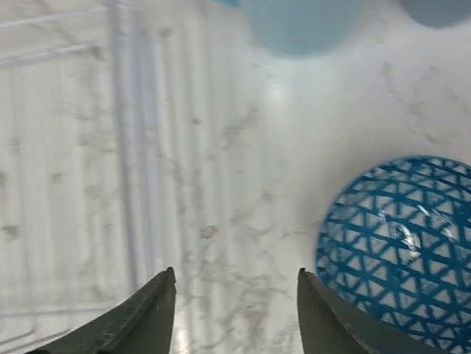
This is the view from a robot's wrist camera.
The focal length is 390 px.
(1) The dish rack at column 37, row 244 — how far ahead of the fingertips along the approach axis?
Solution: 0.109 m
